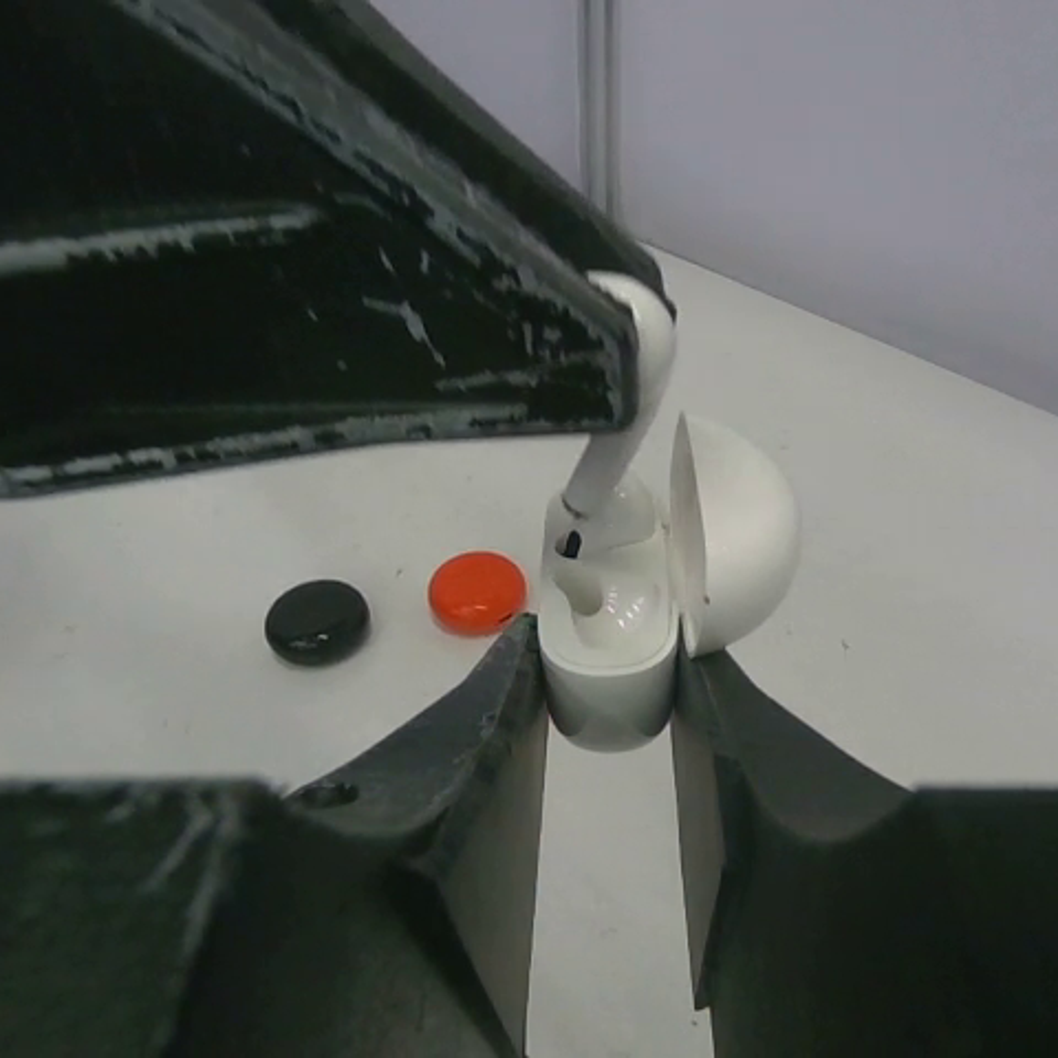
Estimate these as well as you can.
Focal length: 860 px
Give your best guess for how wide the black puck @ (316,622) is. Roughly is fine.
Roughly 2 in
